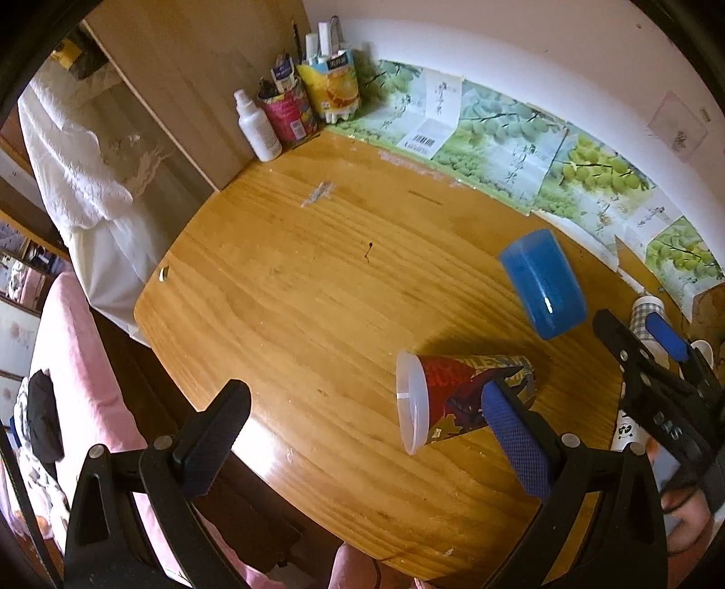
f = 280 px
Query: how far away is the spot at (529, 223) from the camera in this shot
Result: About 29.8 centimetres.
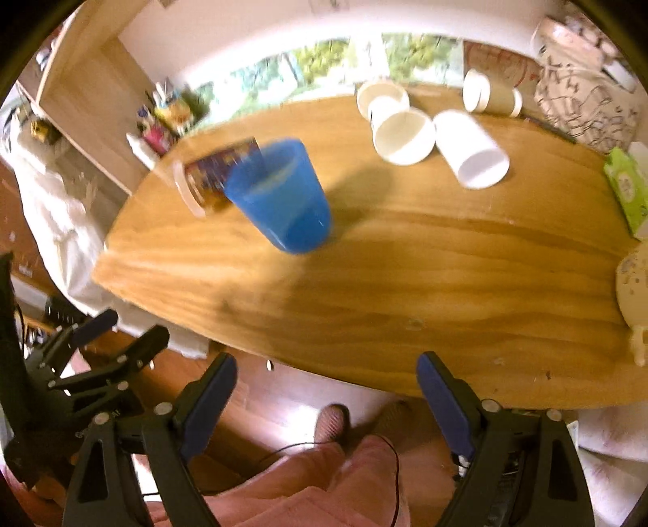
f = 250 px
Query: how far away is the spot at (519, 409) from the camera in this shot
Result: About 14.8 centimetres.
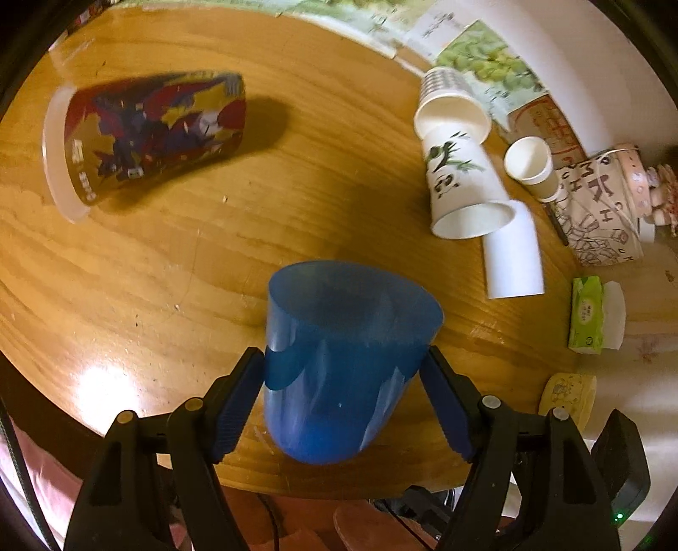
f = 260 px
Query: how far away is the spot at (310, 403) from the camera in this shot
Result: About 8.7 centimetres.
